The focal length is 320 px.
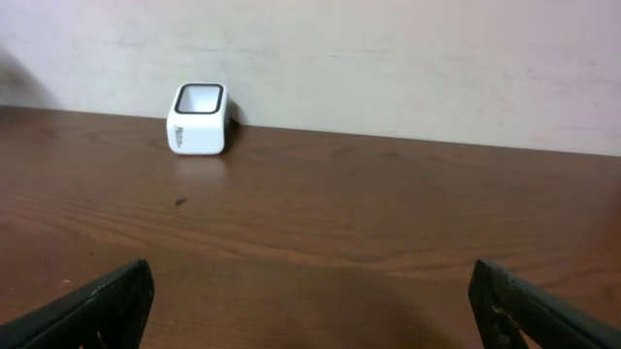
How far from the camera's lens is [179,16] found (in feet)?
1.808

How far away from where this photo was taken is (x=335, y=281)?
0.306 m

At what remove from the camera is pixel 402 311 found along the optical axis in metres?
0.281

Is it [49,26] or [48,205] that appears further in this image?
[49,26]

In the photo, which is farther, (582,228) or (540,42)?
(540,42)

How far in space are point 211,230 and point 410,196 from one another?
0.269m

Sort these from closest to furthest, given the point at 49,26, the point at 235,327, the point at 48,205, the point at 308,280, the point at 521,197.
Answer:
the point at 235,327, the point at 308,280, the point at 48,205, the point at 521,197, the point at 49,26

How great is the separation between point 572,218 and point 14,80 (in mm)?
1020

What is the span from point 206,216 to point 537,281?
36.6 cm

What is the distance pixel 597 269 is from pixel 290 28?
531 millimetres

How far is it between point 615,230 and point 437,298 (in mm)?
286

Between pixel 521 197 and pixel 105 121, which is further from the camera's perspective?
pixel 105 121

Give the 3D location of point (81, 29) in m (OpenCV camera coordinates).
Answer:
(-0.420, -0.268, 0.580)

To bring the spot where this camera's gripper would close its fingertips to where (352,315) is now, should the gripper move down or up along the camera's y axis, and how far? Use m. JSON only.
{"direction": "down", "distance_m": 0.090}

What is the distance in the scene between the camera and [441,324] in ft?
0.888

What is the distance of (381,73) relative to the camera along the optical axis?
0.558 m

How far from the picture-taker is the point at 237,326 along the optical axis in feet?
0.860

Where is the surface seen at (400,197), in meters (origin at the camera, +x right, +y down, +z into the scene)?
(0.128, 0.033, 0.436)

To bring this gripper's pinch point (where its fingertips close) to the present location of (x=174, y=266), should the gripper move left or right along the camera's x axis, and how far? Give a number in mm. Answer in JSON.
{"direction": "left", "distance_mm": 134}

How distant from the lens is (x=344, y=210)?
404 millimetres

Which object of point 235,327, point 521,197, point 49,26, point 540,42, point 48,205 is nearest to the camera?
point 235,327

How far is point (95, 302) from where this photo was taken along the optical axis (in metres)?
0.072

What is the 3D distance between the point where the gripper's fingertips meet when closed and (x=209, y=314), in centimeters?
21.3

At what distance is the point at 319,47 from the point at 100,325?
545 millimetres

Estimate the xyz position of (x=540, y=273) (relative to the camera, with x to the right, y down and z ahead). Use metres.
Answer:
(0.243, 0.105, 0.325)

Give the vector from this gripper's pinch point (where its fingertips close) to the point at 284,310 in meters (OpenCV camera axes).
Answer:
(-0.020, 0.086, 0.182)

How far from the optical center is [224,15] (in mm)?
541
